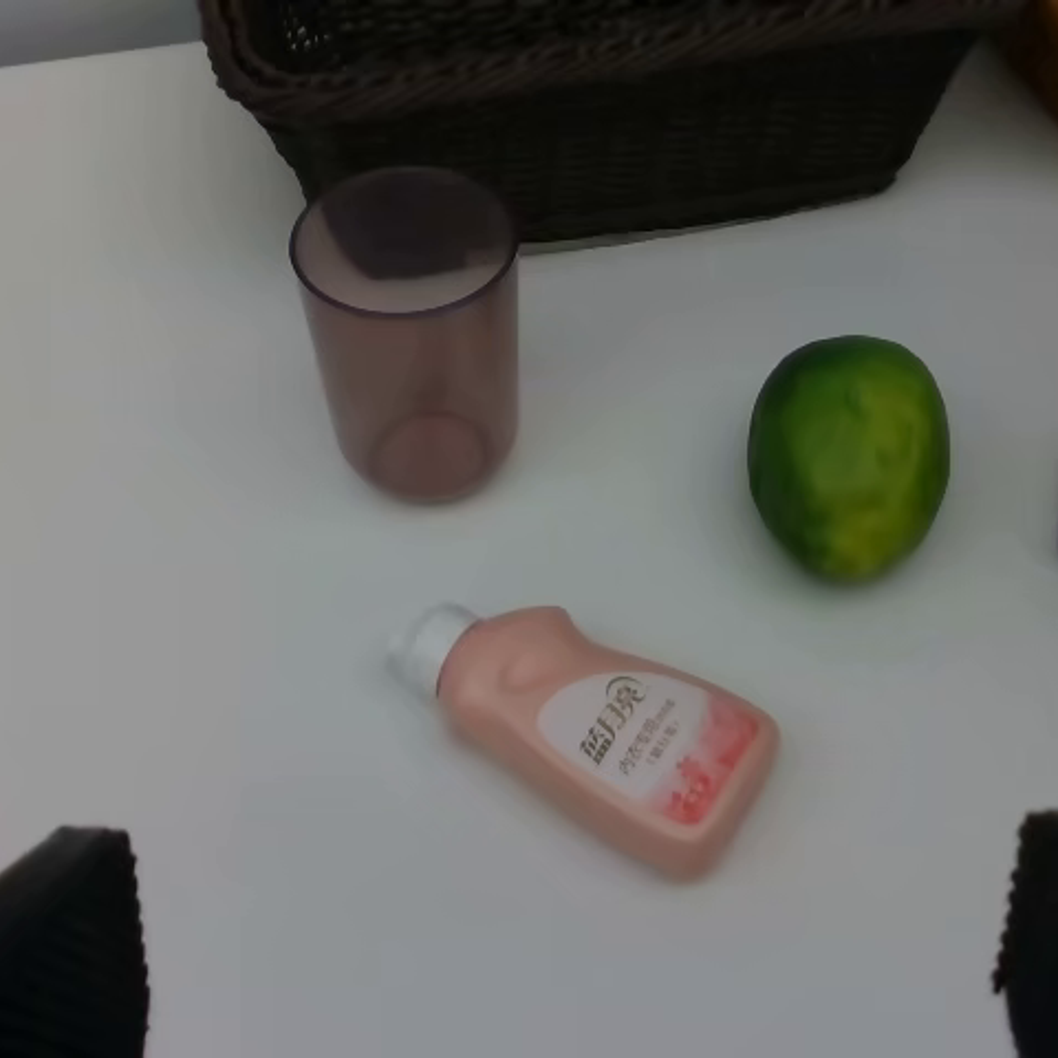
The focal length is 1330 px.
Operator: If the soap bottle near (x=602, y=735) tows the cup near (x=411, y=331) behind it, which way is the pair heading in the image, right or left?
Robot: Right.
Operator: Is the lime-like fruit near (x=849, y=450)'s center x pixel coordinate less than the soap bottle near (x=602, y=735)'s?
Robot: No.
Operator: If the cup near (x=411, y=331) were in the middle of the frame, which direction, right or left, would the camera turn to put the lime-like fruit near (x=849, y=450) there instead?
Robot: Right.
